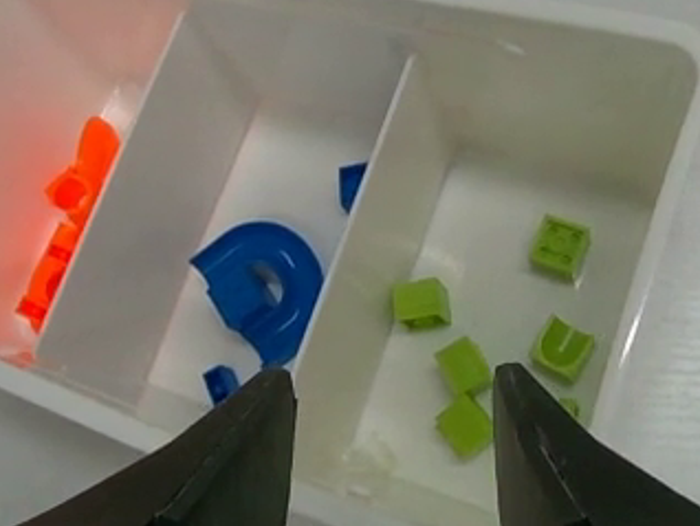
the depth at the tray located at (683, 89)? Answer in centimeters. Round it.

21 centimeters.

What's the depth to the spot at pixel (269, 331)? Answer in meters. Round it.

0.31 meters.

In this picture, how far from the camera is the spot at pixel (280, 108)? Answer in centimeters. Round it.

34 centimeters.

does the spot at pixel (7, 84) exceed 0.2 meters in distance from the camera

Yes.

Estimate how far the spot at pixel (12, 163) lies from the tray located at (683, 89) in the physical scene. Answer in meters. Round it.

0.26 meters.

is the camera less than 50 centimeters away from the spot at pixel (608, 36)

Yes.

